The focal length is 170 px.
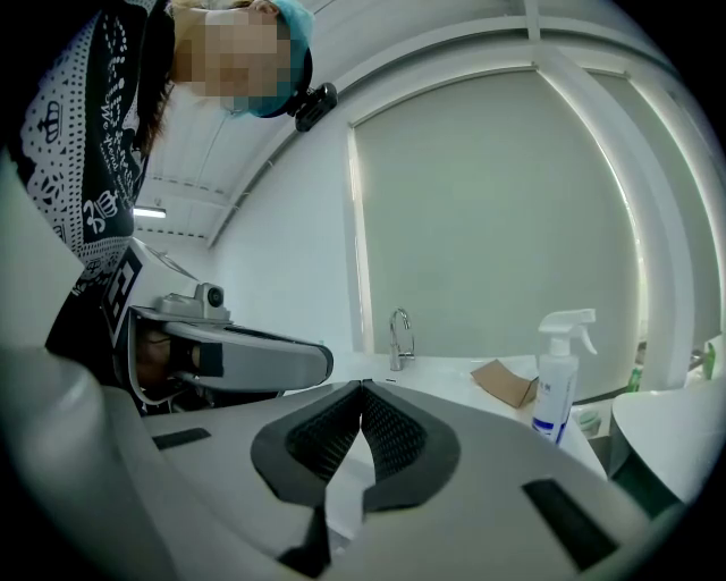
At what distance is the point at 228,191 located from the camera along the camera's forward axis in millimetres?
1867

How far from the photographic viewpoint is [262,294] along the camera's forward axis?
55.96 inches

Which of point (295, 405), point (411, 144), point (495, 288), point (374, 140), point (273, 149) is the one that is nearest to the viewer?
point (295, 405)

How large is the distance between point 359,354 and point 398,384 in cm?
31.7

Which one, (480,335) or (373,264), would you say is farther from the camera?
(373,264)

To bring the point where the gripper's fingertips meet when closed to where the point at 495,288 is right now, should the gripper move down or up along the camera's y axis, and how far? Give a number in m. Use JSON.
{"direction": "up", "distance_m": 0.076}

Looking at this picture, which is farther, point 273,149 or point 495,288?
point 273,149

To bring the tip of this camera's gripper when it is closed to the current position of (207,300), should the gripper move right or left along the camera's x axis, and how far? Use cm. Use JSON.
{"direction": "left", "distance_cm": 13.7}

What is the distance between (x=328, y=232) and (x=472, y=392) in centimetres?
102.1

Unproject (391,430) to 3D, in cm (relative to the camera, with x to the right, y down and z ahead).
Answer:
(1.3, 6.7, 6.9)

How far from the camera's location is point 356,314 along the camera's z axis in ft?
2.98

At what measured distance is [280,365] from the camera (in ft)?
0.27

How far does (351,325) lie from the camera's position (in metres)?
0.87

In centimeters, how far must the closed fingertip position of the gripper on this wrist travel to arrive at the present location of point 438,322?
75.6

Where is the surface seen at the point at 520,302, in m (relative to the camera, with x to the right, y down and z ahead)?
(0.654, 0.035, 0.564)

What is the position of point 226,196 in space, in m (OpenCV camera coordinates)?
(-2.110, -1.488, 1.947)

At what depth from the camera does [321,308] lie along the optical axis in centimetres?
98.8

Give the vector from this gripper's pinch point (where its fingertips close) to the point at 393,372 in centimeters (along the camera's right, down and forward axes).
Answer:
(12.2, 26.5, 53.6)

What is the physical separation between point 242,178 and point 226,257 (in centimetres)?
119.8

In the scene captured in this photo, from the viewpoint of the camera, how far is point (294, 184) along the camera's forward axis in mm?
1185

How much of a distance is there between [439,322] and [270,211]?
166.2 centimetres

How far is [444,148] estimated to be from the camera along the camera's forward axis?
0.70 meters

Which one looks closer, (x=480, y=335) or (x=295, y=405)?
(x=295, y=405)

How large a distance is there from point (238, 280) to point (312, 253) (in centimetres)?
142.9

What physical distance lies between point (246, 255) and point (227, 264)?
2.790 ft

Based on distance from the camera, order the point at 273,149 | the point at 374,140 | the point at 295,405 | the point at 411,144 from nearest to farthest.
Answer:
the point at 295,405 < the point at 411,144 < the point at 374,140 < the point at 273,149

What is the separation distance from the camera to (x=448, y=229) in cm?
72.9
